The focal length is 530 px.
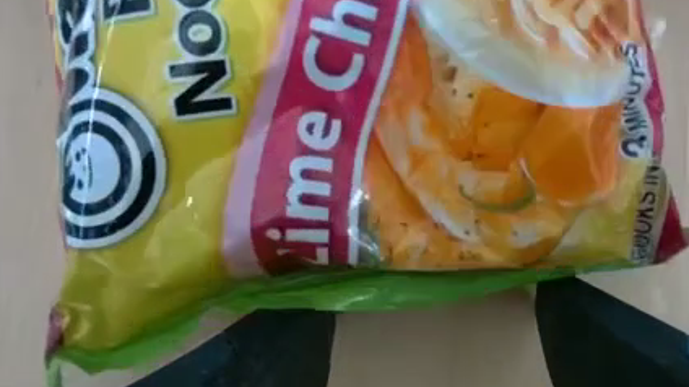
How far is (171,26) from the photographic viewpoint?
0.080m

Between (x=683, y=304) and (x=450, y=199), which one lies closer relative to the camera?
(x=450, y=199)

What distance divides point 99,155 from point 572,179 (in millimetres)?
72

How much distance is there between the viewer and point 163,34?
0.080m

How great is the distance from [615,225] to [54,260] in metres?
0.112

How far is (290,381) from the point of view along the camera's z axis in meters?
0.075

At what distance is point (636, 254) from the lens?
82 millimetres

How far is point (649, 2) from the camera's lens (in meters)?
0.124

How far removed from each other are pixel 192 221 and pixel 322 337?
30mm

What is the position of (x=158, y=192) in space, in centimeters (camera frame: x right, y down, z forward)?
(-2.7, 0.0, 8.0)

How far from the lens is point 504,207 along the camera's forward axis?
8.0 cm

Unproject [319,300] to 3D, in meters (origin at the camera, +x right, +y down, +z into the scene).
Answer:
(-0.004, 0.017, 0.085)

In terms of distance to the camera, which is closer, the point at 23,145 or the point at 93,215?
the point at 93,215

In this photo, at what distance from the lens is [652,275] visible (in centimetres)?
11.2

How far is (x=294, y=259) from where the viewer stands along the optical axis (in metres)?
0.080

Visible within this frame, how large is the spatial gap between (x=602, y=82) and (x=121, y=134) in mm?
74

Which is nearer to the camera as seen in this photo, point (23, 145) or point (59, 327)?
point (59, 327)

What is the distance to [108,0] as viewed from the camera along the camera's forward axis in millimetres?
82

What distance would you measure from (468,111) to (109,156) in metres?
0.054

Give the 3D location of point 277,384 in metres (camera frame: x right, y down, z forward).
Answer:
(-0.009, 0.025, 0.069)
